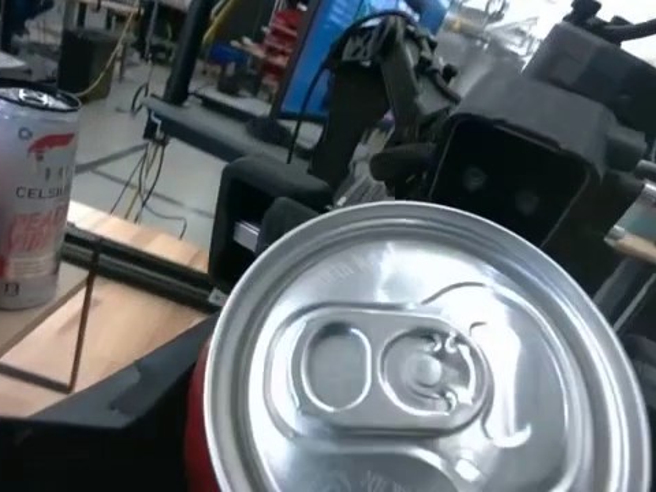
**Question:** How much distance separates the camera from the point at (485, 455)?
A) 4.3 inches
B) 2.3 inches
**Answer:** B

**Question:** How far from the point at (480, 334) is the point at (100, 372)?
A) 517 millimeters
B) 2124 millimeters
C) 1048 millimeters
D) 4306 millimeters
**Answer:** A

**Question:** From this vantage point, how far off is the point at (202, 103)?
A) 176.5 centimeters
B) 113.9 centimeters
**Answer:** B

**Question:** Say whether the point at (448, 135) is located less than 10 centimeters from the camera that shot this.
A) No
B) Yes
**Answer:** A

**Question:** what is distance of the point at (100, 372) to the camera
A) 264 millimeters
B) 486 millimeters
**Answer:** B

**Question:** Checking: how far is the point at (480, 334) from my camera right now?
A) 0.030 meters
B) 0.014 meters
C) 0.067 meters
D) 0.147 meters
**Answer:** C

